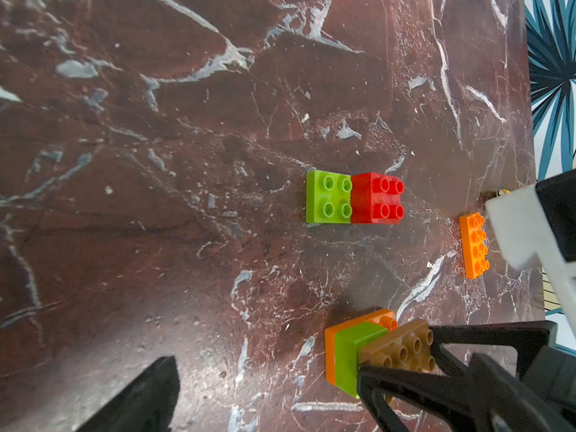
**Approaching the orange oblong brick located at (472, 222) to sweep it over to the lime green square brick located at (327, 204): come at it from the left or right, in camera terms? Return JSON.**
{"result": "right"}

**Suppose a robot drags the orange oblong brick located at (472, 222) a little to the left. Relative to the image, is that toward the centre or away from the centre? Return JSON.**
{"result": "toward the centre"}

